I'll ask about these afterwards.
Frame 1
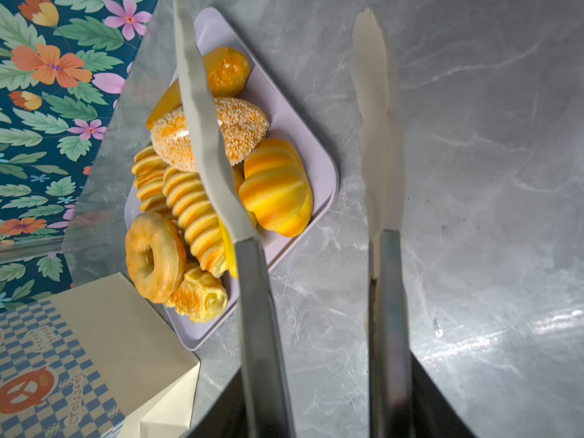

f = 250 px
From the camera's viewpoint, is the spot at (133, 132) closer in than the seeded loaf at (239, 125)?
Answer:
no
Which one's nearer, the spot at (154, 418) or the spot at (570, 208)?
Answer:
spot at (570, 208)
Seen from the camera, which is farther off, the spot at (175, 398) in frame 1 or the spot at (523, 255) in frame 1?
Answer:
spot at (175, 398) in frame 1
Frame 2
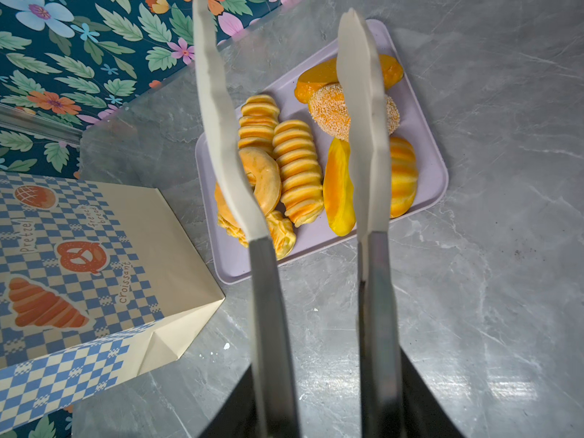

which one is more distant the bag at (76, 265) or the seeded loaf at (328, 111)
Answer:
bag
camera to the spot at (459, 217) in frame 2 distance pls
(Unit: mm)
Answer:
262
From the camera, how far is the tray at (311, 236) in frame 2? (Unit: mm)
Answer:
361
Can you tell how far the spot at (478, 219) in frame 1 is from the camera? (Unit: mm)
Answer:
161
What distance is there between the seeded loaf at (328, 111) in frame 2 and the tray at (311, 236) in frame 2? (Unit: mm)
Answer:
164
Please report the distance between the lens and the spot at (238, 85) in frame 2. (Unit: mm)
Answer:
471
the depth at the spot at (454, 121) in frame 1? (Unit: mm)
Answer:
162
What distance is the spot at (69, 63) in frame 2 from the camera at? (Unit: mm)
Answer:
578
